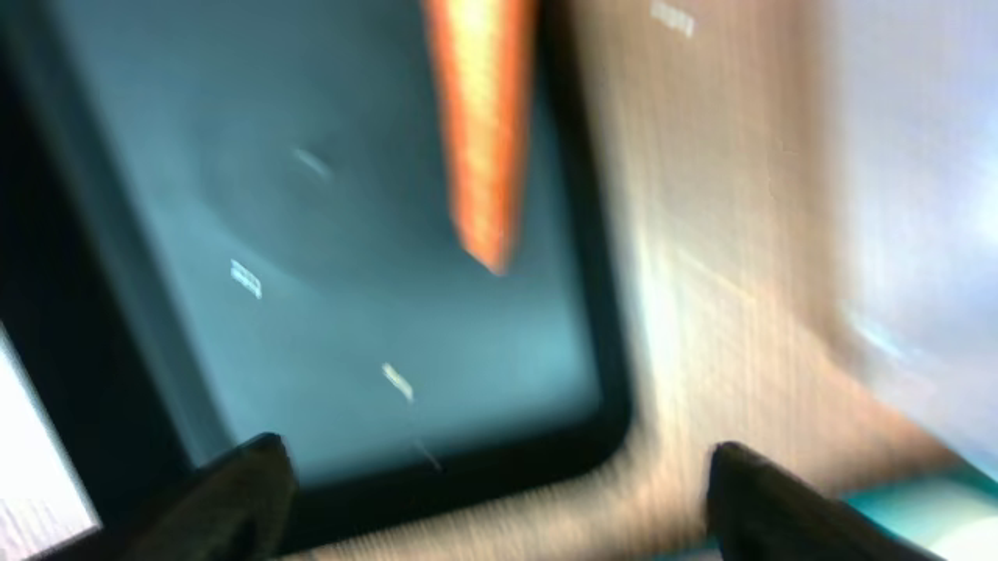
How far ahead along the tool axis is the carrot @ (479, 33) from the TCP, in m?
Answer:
0.100 metres
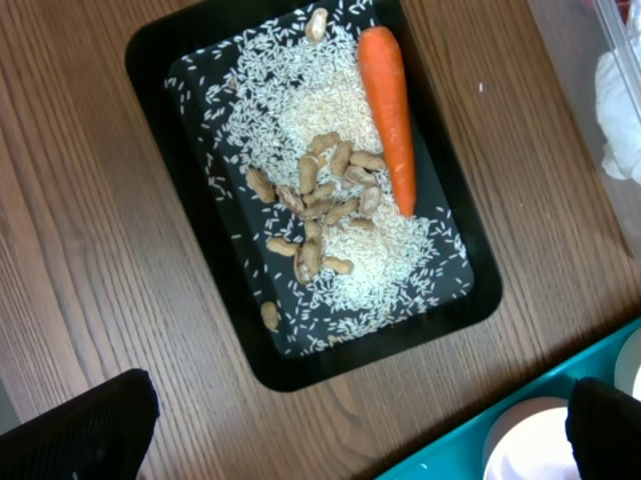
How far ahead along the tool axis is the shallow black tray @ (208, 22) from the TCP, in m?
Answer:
0.270 metres
